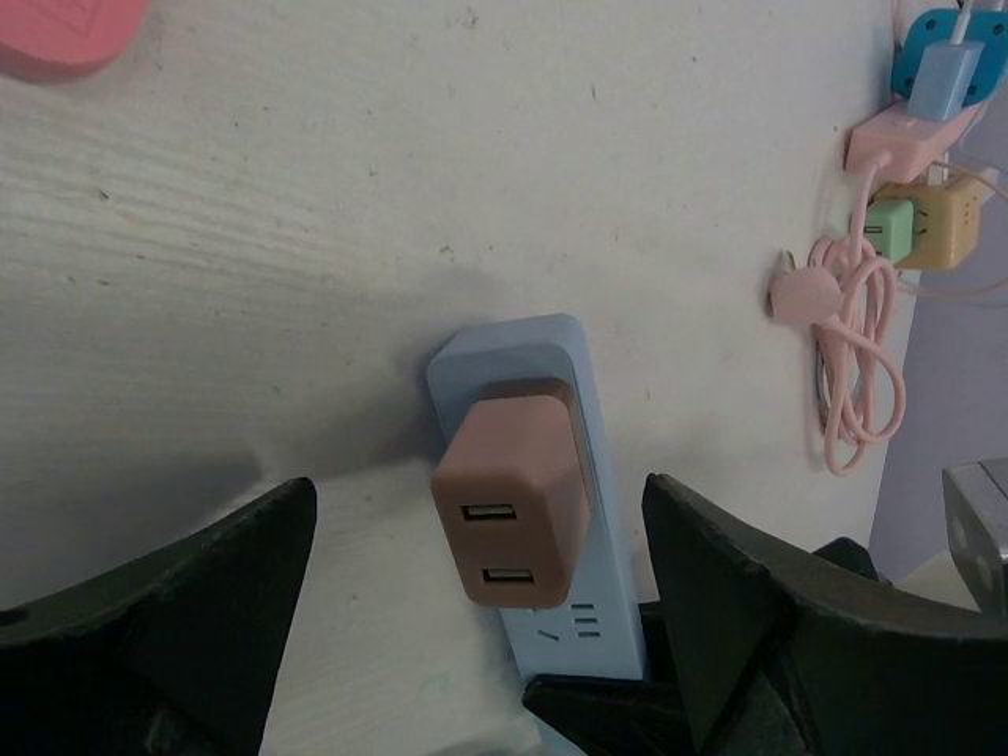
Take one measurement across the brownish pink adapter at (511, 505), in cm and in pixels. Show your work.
Actual span ≈ 5.6 cm
Endpoints: (511, 383), (511, 607)
Span in the image = 607 - 383 = 224 px
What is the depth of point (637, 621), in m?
0.215
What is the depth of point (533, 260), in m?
0.214
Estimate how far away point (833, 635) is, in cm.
6.4
